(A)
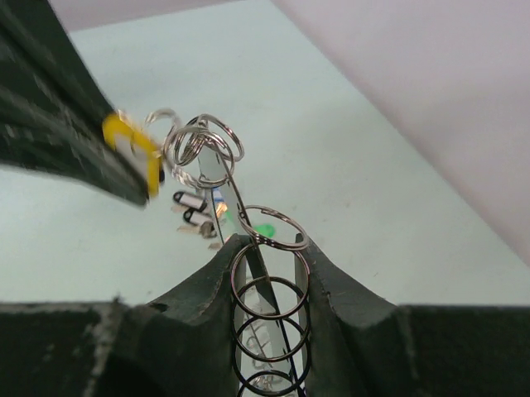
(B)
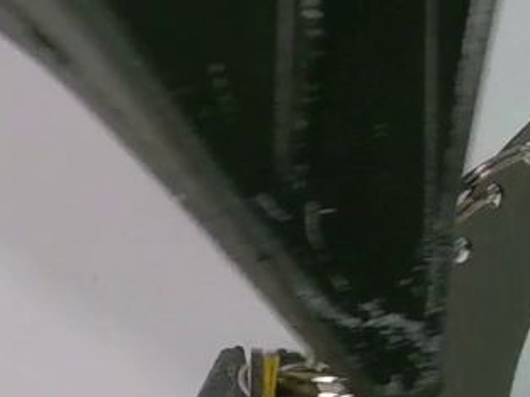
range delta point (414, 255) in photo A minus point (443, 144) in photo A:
-79 mm
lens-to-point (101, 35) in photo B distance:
83 mm
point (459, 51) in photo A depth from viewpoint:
520 mm
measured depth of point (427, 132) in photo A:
619 mm
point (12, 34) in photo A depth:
110 mm
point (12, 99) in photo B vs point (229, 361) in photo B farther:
point (12, 99) in photo B
